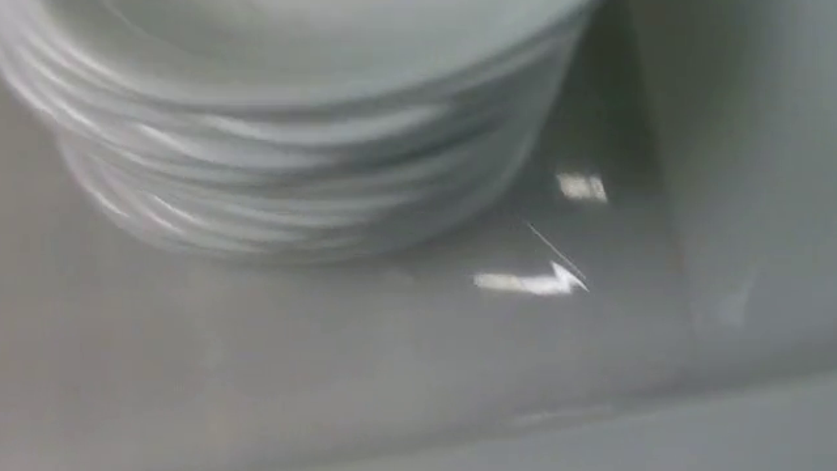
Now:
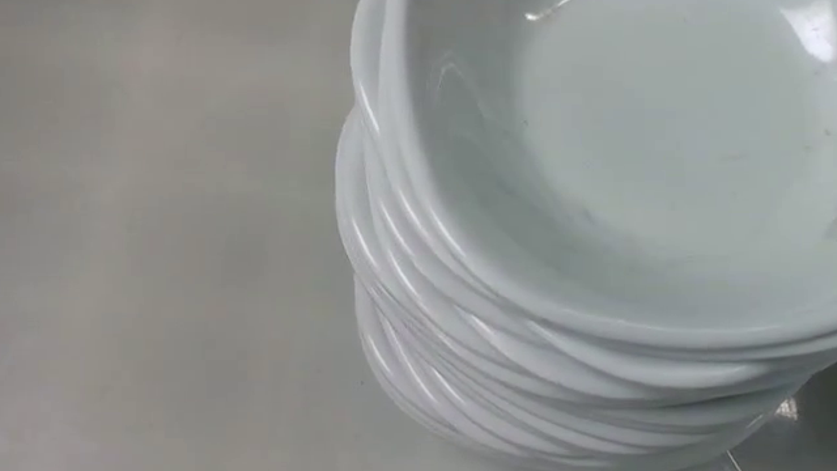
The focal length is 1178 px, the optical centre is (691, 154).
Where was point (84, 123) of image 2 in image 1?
out of view
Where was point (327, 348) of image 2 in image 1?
[75, 214]
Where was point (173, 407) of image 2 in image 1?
out of view
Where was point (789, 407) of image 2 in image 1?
[563, 156]
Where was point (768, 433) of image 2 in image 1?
[547, 185]
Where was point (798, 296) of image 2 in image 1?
[476, 30]
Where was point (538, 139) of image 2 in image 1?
out of view
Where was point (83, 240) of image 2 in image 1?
out of view
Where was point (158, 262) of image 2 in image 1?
out of view
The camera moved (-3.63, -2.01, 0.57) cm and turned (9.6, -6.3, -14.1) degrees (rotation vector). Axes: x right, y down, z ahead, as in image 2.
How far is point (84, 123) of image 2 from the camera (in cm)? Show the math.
Match in image 1: out of view, so can't triangulate
Depth ≈ 34.4 cm
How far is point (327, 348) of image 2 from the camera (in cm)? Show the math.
Match in image 1: (75, 214)
Lens distortion: small
Without the rotation = (75, 214) rotated by (-9.6, 6.3, 14.1) degrees = (205, 273)
Disparity in x = 205 - 327 = -122 px
Pixels from centre = 205 - 691 = -486 px
Depth = (focal length * move right - pixels from centre * move ahead) / disparity = (1178 * (-3.63) - (-486) * 0.57) / (-122) = (-4276.14 - (-277.02)) / (-122) = -3999.12 / (-122) = 32.8 cm
